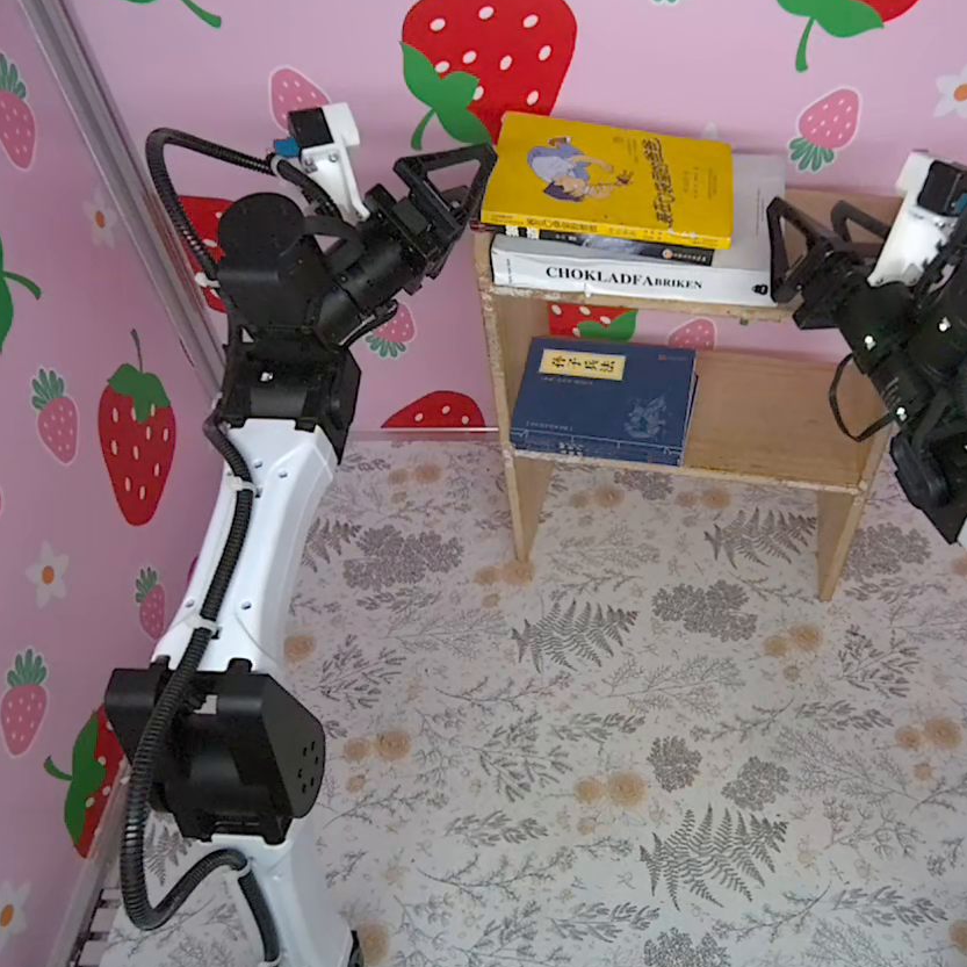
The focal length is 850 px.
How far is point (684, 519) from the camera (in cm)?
115.0
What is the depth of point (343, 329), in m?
0.636
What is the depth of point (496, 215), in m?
0.708
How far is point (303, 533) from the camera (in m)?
0.568
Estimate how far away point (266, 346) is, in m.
0.605
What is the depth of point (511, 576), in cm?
108.6
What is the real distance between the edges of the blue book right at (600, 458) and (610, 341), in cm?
14.0
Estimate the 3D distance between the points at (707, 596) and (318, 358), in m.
0.600
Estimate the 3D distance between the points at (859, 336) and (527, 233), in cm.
29.1
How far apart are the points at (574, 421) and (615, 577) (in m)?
0.258
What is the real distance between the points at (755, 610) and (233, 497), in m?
0.675
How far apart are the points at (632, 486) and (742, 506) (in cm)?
15.5
